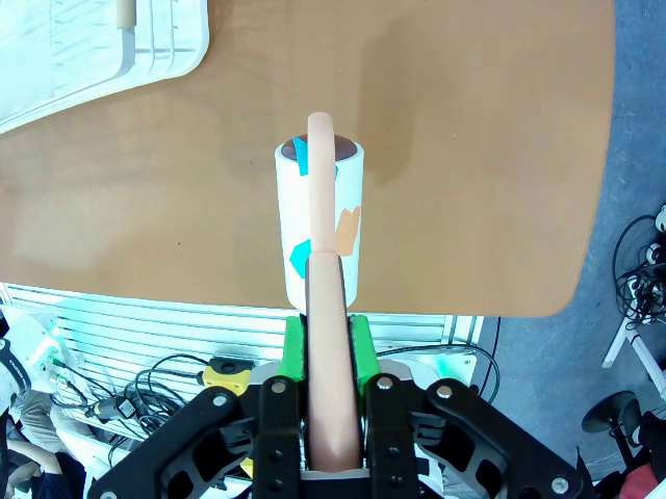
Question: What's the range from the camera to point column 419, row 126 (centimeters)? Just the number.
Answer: 33.0

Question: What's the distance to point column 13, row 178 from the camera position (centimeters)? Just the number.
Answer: 40.7

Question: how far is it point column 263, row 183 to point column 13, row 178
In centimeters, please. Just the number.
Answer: 41.4

